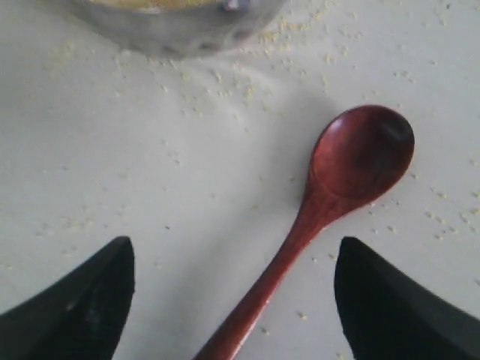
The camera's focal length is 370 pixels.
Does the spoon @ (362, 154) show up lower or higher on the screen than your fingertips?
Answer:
Higher
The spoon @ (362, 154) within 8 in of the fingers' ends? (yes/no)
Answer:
Yes
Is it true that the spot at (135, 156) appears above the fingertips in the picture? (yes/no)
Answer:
Yes
